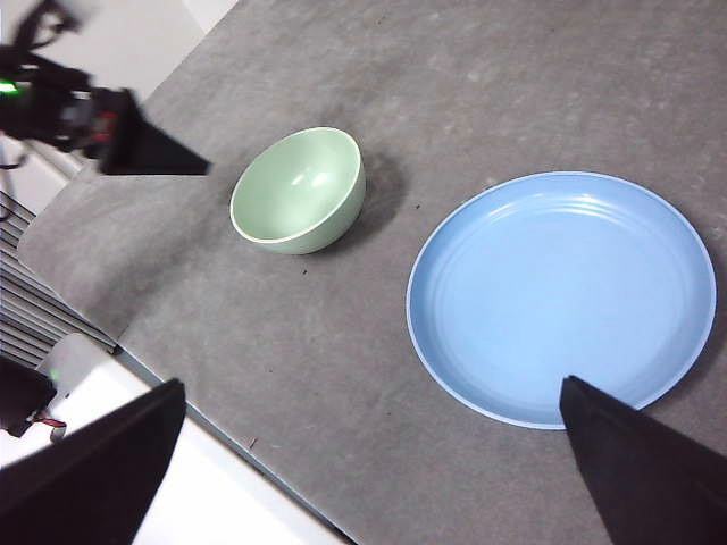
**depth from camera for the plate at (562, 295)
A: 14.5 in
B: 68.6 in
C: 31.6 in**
A: 14.5 in

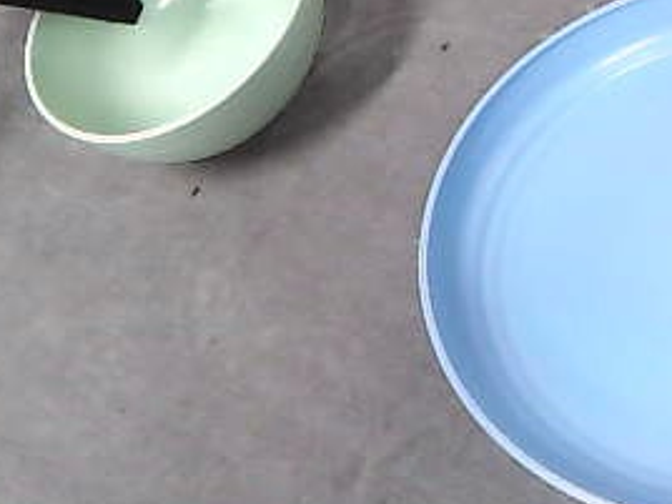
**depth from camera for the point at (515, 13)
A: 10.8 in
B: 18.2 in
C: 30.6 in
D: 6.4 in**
B: 18.2 in

